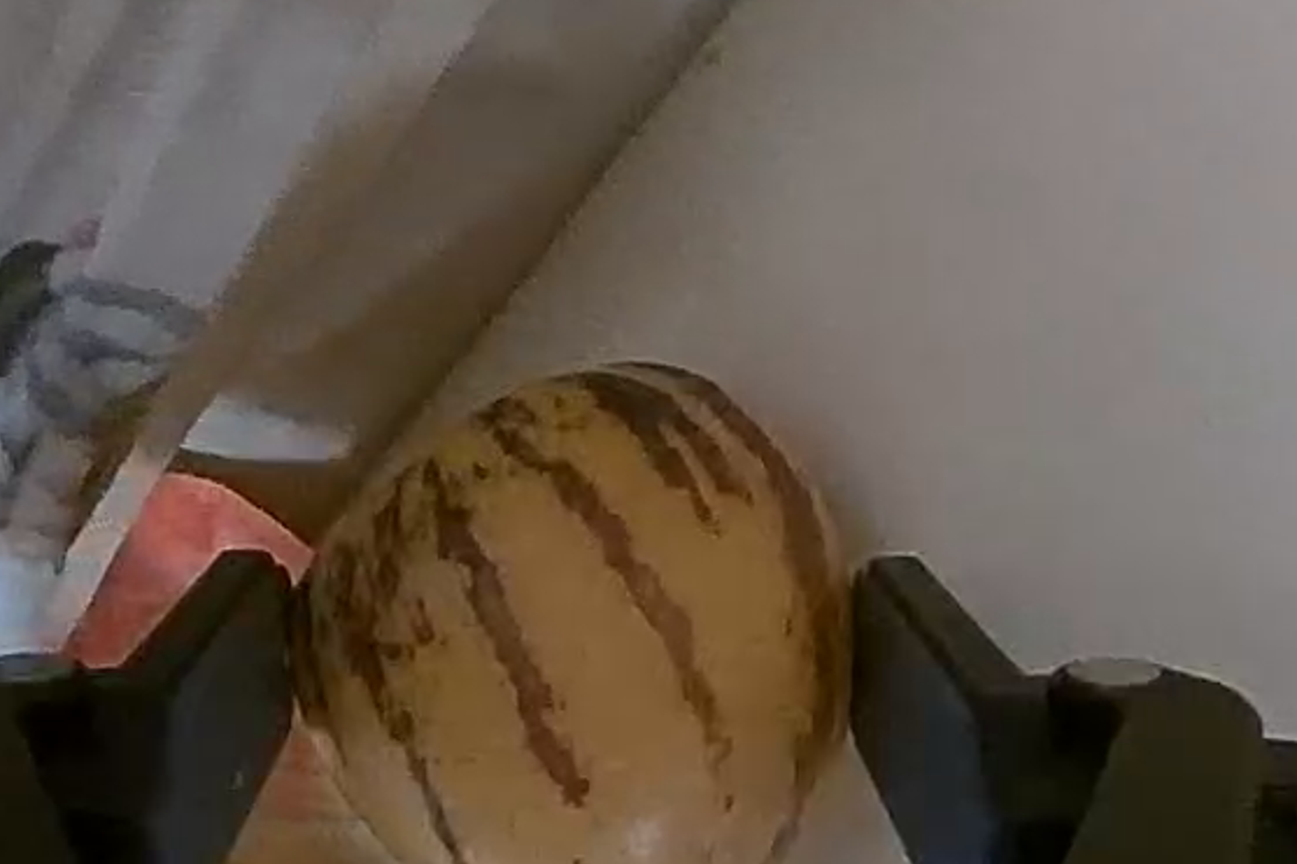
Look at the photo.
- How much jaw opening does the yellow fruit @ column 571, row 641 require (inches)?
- 1.7 in
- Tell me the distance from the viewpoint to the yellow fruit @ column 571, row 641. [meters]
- 0.124 m
